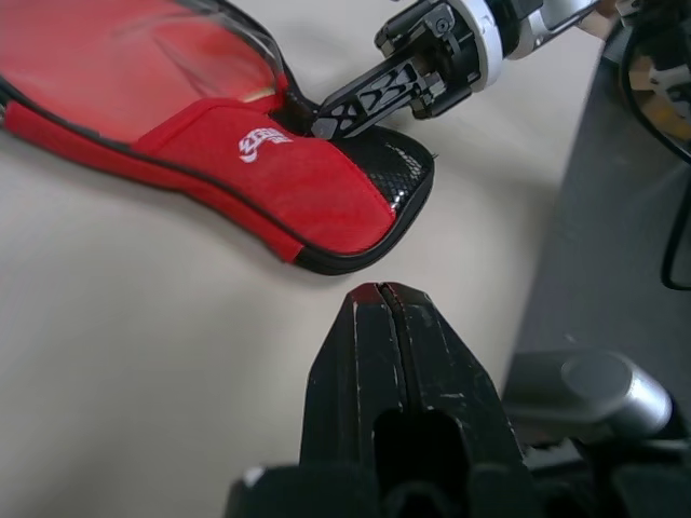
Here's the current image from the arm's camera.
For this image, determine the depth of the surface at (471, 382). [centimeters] 6 cm
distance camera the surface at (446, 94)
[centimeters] 25 cm
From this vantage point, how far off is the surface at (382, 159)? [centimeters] 25 cm
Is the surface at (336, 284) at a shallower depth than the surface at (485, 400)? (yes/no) no
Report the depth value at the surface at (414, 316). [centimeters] 7 cm
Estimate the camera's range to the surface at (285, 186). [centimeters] 22 cm
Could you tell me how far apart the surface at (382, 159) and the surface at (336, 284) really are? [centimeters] 8 cm
